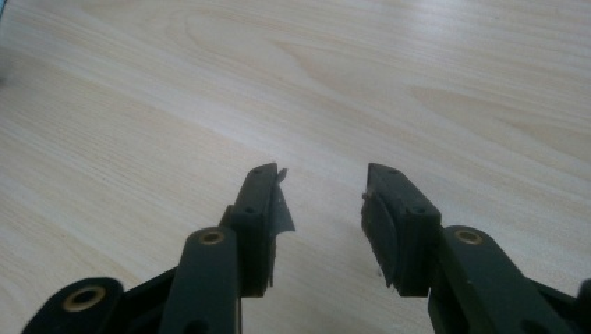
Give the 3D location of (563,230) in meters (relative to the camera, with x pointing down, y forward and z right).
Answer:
(0.027, 0.128, 0.114)

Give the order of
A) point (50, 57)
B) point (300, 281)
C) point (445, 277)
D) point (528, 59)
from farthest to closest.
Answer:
point (50, 57)
point (528, 59)
point (300, 281)
point (445, 277)

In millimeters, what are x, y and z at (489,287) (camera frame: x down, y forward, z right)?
(21, 53, 35)

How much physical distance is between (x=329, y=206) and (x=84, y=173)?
142mm

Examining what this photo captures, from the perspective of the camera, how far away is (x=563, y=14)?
0.17 meters

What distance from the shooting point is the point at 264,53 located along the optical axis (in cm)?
18.8

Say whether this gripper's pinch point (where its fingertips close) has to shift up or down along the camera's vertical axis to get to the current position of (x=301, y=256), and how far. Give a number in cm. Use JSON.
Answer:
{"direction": "down", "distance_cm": 3.5}

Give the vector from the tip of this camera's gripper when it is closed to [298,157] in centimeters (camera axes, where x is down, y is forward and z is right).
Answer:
(-1.1, 4.6, -0.7)

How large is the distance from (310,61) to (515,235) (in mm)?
136

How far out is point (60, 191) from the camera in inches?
6.78

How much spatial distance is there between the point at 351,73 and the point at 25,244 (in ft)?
0.66

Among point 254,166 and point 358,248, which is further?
point 254,166

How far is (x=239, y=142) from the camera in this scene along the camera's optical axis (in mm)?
167

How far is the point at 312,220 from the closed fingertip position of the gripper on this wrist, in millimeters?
38

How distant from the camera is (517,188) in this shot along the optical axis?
0.449ft

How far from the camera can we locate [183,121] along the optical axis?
178 mm

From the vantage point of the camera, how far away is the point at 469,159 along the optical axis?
0.14 meters

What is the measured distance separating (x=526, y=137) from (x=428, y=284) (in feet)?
0.37

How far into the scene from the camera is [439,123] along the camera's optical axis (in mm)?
154

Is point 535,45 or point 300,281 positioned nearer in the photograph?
point 300,281

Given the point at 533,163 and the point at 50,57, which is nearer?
the point at 533,163

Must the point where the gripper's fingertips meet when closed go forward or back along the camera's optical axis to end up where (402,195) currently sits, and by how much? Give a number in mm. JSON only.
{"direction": "back", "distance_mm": 31}

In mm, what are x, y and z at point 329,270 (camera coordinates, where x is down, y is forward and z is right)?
(47, 136, 15)

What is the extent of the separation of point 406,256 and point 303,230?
0.242 feet

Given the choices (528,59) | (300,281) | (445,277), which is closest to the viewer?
(445,277)

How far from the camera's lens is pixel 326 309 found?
13.0 centimetres

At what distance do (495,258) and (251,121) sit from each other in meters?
0.14
